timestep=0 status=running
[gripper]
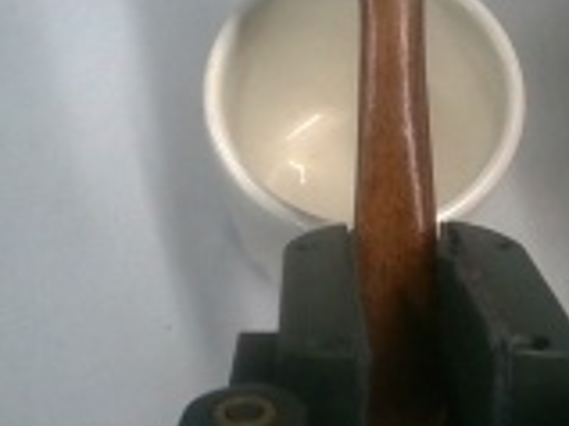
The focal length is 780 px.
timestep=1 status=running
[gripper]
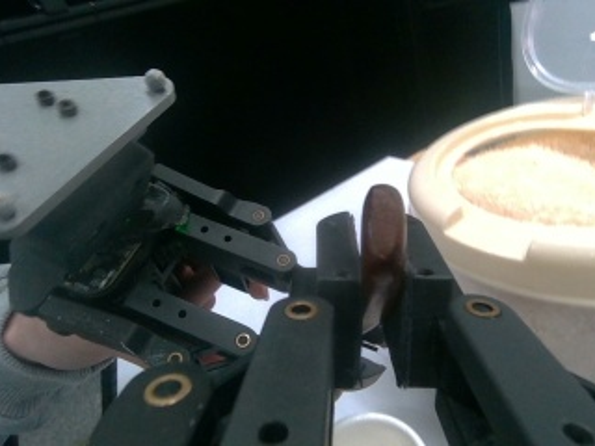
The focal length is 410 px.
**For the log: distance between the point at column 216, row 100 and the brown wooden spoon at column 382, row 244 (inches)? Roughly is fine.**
Close to 46 in.

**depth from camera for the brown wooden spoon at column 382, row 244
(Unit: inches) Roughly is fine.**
It's roughly 3 in from the lens.

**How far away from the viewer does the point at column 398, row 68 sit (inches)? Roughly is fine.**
Close to 56 in.

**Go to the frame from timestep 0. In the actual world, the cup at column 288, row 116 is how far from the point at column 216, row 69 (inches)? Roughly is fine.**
The distance is about 2 in.

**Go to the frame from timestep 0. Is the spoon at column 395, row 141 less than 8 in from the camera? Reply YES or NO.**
YES

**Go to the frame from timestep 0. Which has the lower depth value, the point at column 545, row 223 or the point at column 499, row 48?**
The nearer one is the point at column 499, row 48.

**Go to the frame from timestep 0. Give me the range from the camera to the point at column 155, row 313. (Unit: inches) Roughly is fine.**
Maybe 8 in.

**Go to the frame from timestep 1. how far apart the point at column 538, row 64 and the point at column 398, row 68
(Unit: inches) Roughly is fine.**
My estimate is 49 in.

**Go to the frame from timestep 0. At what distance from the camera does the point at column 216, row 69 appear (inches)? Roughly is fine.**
It's about 6 in away.

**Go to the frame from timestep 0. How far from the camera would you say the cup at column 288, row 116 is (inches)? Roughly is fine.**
It's about 8 in away.

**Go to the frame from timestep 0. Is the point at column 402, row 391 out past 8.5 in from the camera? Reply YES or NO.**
NO

